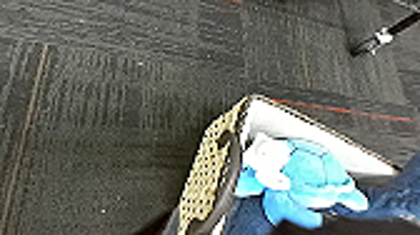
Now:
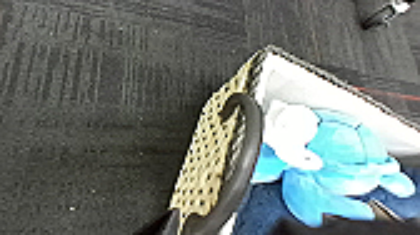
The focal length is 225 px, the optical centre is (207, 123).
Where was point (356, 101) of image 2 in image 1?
[323, 134]
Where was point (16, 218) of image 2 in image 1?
[62, 217]
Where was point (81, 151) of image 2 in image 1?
[109, 165]
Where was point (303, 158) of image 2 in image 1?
[277, 181]
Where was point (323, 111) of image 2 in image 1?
[299, 141]
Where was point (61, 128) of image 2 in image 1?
[94, 148]
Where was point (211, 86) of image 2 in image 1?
[212, 111]
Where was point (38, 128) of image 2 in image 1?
[78, 148]
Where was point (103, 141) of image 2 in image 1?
[127, 157]
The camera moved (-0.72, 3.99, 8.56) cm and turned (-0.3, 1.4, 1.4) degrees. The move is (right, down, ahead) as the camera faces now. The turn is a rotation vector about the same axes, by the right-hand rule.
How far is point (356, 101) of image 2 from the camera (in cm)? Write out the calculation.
Match in image 1: (323, 134)
Lens distortion: small
Without the rotation = (323, 134) rotated by (0.3, -1.4, -1.4) degrees = (316, 130)
Shift in x = 316 - 356 = -40 px
Pixels from centre = 316 - 207 = 109 px
Depth = (focal length * move right - pixels from centre * move ahead) / shift = (225 * (-0.72) - 109 * 8.56) / (-40) = (-162 - 933.04) / (-40) = -1095.04 / (-40) = 27.4 cm
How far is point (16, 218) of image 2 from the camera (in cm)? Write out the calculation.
Match in image 1: (62, 217)
Lens distortion: small
Without the rotation = (62, 217) rotated by (0.3, -1.4, -1.4) degrees = (57, 221)
Shift in x = 57 - 16 = 41 px
Pixels from centre = 57 - 207 = -150 px
Depth = (focal length * move right - pixels from centre * move ahead) / shift = (225 * (-0.72) - (-150) * 8.56) / 41 = (-162 - (-1284)) / 41 = 1122 / 41 = 27.4 cm
